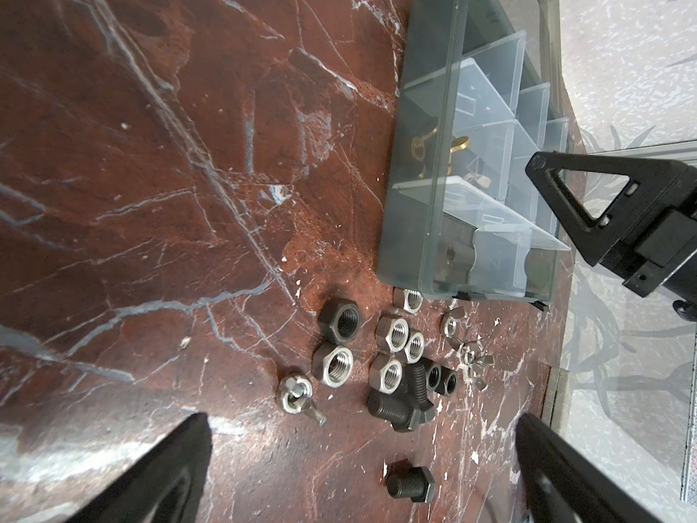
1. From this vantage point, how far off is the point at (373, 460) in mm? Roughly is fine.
Around 234 millimeters
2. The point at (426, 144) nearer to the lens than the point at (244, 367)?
No
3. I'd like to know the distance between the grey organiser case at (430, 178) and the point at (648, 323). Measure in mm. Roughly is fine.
Around 730 millimeters
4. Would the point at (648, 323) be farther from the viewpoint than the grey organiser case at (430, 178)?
Yes
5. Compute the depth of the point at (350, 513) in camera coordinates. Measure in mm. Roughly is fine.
Around 221 millimeters
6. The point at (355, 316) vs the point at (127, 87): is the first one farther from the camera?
Yes
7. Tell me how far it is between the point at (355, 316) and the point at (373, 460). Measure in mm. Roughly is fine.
Around 121 millimeters
